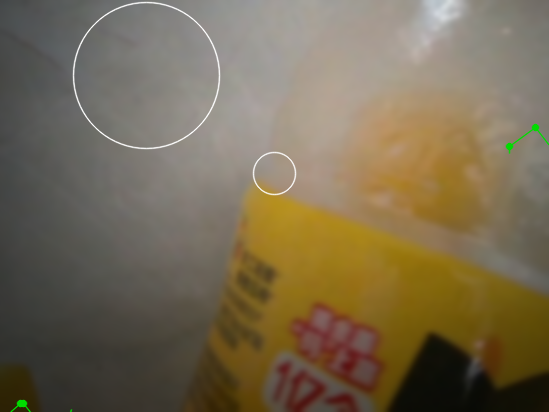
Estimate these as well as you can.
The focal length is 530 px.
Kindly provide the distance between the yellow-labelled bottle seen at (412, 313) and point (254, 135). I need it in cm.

About 6.9 centimeters, straight-line.

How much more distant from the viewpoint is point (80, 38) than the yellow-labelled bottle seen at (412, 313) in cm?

Around 5.8 centimeters, I think.

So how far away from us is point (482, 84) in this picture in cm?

I'd say 11.4 centimeters.

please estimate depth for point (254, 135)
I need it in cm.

That's 12.4 centimeters.

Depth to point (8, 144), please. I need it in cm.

Its depth is about 12.3 centimeters.

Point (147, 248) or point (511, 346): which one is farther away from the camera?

It would be point (147, 248).

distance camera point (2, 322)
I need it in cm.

Maybe 12.3 centimeters.

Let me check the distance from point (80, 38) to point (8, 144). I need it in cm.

That's roughly 3.0 centimeters.

